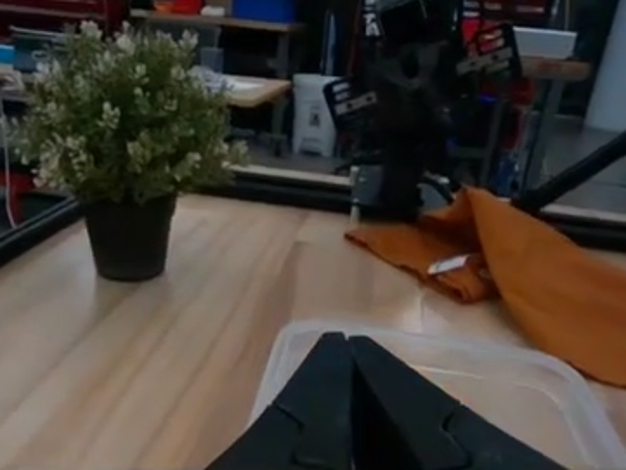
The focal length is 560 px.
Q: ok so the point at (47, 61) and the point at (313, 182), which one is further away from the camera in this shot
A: The point at (313, 182) lies farther out.
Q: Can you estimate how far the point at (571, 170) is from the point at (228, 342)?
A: I get 49.5 cm.
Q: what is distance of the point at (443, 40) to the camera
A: Estimated at 54.4 cm.
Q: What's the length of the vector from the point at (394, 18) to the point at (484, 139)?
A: Looks like 341.2 cm.
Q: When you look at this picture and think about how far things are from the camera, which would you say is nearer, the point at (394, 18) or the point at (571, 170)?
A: The point at (394, 18), it seems.
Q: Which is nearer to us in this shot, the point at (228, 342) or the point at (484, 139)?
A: Closer: the point at (228, 342)
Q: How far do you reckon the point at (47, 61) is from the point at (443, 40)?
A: Around 34.9 cm, point to point.
